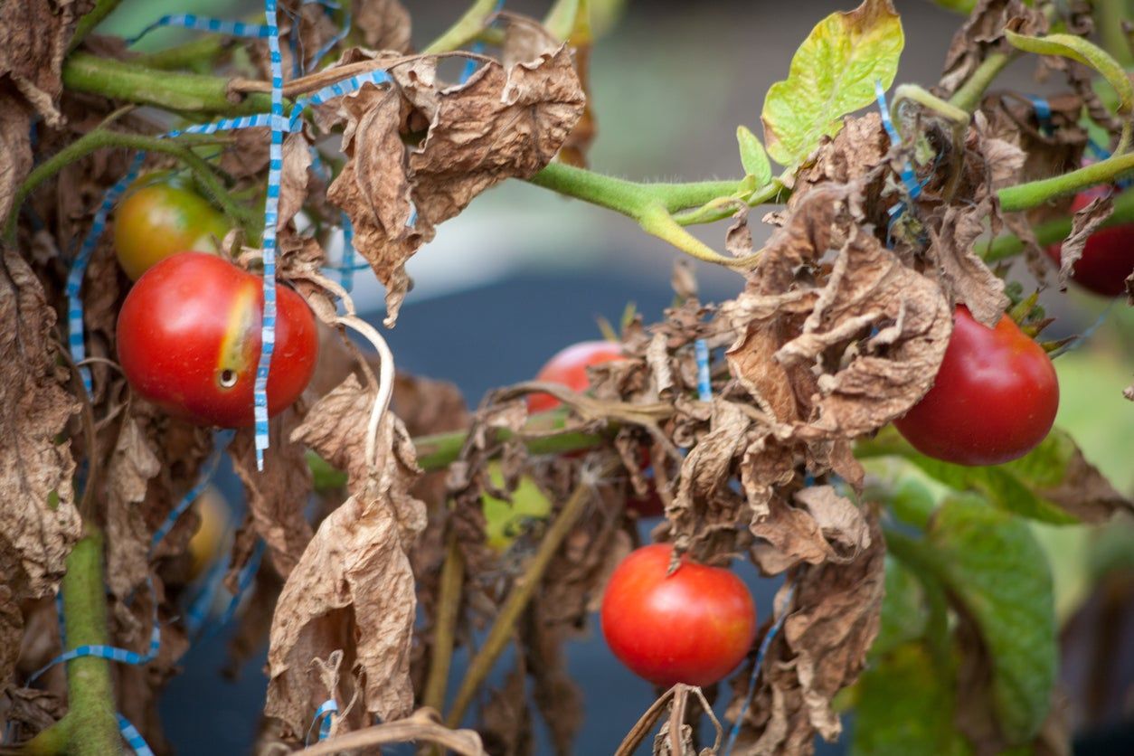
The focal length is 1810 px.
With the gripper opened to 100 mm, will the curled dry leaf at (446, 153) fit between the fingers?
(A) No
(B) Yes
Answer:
B
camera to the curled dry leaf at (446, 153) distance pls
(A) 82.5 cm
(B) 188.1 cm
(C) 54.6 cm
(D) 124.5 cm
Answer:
C
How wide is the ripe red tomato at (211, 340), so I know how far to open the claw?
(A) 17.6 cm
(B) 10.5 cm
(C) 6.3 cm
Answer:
C
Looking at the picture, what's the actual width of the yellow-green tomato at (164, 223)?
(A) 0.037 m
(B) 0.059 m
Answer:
A
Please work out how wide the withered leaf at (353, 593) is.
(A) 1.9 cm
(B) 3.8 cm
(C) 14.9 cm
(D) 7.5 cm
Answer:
B
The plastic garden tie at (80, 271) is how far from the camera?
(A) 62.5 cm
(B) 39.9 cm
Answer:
A
